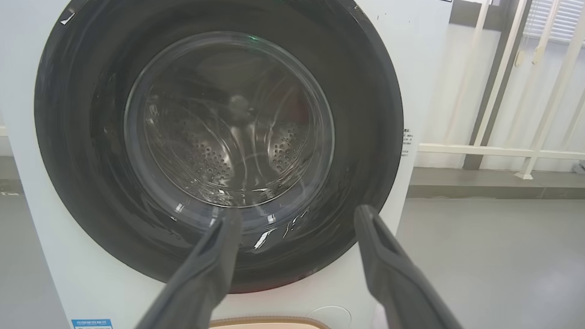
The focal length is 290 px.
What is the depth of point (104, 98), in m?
0.363
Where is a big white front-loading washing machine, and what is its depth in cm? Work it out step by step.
Pixel: (215, 79)
Edges: (15, 157), (413, 157)
Apparent size = 413 - 15 = 398 px
Actual size ≈ 57.6 cm
Distance from the camera = focal length · actual size / apparent size = 290 · 57.6 / 398 = 42.0 cm
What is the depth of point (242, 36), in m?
0.370
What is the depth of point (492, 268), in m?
0.933
